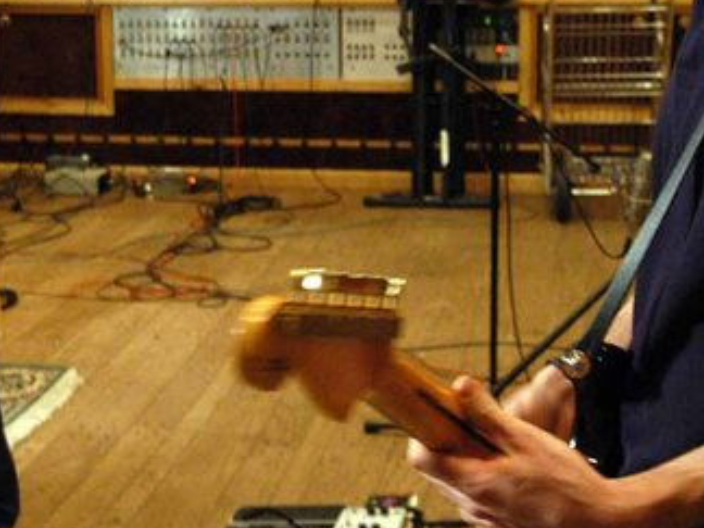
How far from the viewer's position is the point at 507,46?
7.39 metres

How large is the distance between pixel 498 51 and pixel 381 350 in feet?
20.7

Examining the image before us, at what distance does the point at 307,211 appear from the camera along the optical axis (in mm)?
7363

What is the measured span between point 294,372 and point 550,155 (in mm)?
5812

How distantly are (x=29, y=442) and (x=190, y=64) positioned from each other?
153 inches

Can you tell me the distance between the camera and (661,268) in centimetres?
130

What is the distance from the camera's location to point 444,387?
120 cm

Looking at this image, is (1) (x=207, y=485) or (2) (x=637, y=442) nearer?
(2) (x=637, y=442)

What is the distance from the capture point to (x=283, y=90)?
787 cm

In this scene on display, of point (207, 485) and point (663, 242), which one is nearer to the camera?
point (663, 242)

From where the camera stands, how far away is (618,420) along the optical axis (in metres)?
1.41

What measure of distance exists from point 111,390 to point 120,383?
0.06m

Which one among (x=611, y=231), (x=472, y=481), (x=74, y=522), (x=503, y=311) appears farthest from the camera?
(x=611, y=231)

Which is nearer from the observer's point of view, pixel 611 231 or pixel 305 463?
pixel 305 463

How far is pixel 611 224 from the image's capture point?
7.09 meters

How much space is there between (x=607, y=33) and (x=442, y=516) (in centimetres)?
391

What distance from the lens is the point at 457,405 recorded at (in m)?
1.19

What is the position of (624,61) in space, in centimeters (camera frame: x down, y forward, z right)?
(-96, 726, 129)

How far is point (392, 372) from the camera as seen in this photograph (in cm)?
123

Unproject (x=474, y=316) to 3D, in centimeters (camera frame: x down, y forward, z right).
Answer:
(18, 556, 44)

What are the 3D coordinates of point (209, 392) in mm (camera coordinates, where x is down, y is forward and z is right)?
(401, 4748, -448)

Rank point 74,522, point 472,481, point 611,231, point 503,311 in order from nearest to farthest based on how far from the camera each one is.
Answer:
point 472,481, point 74,522, point 503,311, point 611,231

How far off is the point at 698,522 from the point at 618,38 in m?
6.29
